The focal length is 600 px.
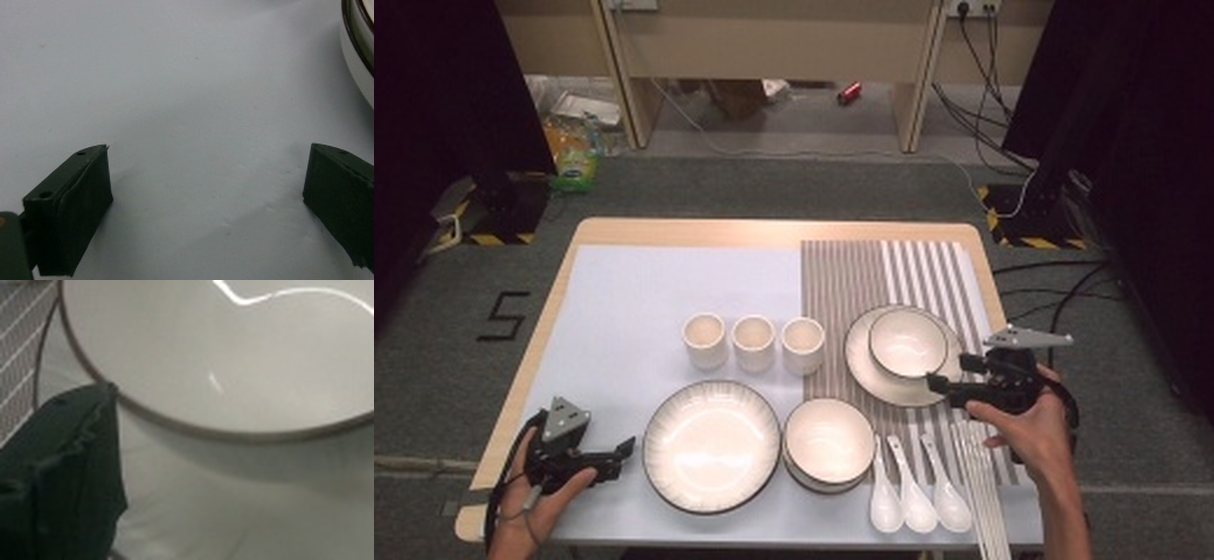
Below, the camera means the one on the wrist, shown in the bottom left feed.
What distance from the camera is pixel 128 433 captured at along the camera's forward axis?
201 mm

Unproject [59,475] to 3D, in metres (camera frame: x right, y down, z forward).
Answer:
(-0.015, 0.007, 0.076)

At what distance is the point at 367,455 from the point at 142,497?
7.8 centimetres

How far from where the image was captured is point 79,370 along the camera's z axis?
205 mm

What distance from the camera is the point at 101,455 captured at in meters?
0.089

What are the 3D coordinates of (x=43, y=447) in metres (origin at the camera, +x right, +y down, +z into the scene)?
(-0.018, 0.003, 0.079)

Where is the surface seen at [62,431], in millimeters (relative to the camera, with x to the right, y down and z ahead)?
(-17, 1, 84)

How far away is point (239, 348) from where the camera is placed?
0.646ft

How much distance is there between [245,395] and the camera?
0.194m

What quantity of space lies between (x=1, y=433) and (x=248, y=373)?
9.6 centimetres

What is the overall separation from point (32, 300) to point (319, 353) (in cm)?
13.2

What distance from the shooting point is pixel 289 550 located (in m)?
0.170

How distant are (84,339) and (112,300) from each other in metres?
0.025

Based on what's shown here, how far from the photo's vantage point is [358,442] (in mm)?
121

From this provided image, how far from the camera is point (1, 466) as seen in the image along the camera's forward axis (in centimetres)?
7.5

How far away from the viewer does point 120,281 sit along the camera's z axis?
6.78 inches
